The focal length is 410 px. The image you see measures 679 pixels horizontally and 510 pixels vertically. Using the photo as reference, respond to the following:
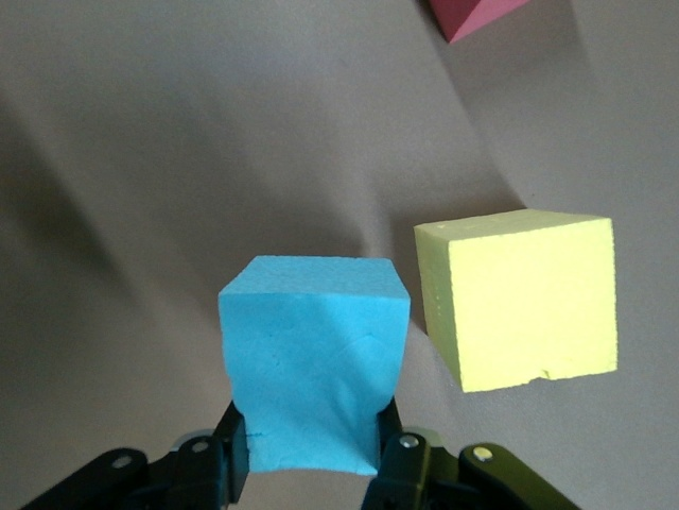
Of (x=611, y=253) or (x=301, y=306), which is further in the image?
(x=611, y=253)

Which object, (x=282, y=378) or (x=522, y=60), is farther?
(x=522, y=60)

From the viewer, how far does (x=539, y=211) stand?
0.188m

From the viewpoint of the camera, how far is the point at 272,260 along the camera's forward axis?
16.3 cm

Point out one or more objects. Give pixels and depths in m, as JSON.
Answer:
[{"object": "blue block", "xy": [314, 356], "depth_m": 0.126}]

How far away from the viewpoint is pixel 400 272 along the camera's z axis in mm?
208

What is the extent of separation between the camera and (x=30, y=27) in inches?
7.44

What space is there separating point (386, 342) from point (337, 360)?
1.6 cm

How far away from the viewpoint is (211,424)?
0.723 ft

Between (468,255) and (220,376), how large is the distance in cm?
14.5

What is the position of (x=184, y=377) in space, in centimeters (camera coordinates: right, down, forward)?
(-8.3, 6.4, 21.6)

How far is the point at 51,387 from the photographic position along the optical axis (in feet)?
0.709

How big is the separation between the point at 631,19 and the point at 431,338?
177 millimetres

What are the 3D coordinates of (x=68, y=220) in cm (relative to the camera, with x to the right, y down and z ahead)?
(-13.6, -1.8, 20.2)

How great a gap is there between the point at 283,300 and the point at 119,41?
0.158m

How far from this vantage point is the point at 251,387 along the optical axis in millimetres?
129

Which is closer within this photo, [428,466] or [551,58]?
[428,466]

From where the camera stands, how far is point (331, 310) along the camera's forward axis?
122mm
